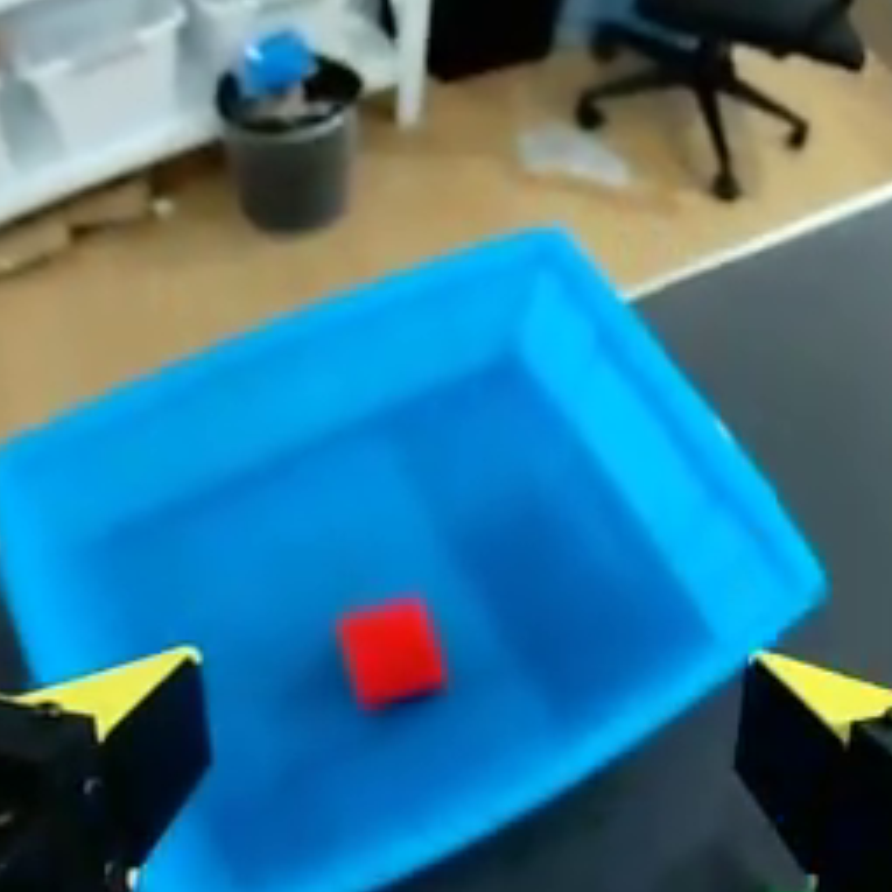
Please state whether the red cube at x=397, y=648 is down or up from the blue plastic box at x=477, y=379 in the image frame.
a. down
b. up
a. down
Does the red cube at x=397, y=648 span less than 0.072 metres in width?
a. Yes
b. No
a. Yes
